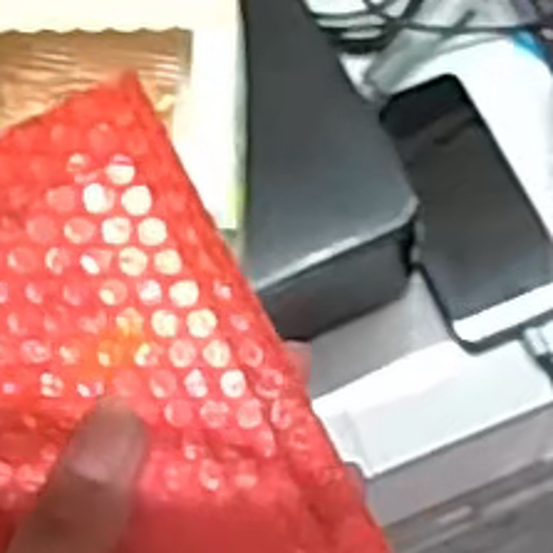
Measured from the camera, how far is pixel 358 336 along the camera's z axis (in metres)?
0.777

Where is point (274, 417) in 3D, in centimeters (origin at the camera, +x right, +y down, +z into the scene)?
(-0.1, 3.7, 37.1)

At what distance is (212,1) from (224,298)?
13.51 inches

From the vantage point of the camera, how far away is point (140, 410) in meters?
0.364

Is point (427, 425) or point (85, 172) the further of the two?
point (427, 425)

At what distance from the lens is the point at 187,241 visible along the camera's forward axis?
1.212ft

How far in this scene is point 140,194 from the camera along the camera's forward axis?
36.7 centimetres

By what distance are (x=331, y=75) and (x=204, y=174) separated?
11.8cm

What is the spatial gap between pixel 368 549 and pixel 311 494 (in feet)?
0.069

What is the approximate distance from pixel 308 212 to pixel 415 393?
0.122m

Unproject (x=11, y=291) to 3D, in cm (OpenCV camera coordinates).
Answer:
(-6.5, 0.4, 35.9)

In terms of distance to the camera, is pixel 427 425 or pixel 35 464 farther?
pixel 427 425

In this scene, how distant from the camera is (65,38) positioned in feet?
2.296

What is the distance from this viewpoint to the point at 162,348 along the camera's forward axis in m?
0.366

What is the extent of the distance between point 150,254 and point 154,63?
365 millimetres

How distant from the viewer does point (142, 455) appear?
0.360 metres

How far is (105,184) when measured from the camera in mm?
365

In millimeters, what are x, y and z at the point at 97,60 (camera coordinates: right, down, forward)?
(-88, -106, 711)

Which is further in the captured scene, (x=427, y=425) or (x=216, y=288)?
(x=427, y=425)

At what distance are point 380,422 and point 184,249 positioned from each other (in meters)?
0.415

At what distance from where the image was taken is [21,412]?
1.181ft
